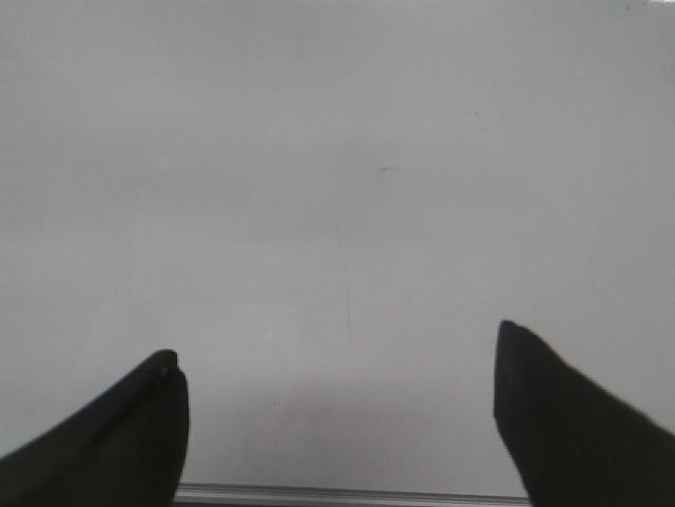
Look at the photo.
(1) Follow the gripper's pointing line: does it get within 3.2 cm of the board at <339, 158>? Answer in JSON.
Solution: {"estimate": true}
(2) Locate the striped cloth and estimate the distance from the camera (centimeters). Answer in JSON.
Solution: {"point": null, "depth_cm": null}
